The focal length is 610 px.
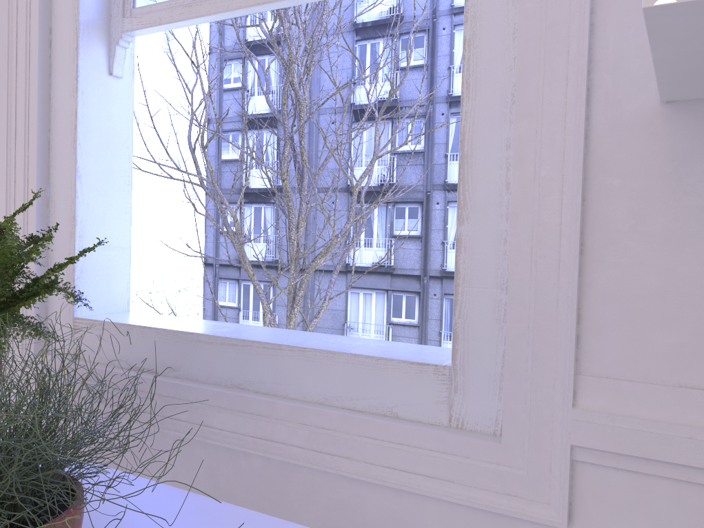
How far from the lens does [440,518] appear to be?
106 centimetres

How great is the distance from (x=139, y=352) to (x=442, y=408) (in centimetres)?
77

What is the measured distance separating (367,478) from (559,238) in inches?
21.3

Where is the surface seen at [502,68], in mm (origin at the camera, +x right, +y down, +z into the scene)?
(253, -329, 1030)

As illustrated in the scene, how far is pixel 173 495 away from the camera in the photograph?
94cm

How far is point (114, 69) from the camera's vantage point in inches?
64.4

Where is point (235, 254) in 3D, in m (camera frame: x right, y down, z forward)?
(-1.06, -0.08, 5.54)

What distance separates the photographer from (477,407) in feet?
3.48

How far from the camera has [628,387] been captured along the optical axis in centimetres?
91

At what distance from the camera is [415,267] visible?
469 cm

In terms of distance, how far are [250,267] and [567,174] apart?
230cm

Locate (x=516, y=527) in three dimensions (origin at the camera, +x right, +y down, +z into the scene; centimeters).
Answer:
(27, 43, 99)

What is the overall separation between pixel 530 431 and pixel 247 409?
575 millimetres

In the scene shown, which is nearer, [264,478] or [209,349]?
[264,478]

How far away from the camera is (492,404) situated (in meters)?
1.05

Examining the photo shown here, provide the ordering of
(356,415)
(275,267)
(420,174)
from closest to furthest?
(356,415) → (420,174) → (275,267)

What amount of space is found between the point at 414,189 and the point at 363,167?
1.59 feet

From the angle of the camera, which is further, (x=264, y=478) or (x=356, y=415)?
(x=264, y=478)

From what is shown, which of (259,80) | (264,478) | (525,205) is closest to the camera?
(525,205)

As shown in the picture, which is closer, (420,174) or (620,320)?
(620,320)

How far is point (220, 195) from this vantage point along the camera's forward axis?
9.28ft

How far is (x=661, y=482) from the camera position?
2.92ft

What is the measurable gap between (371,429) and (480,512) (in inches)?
9.2
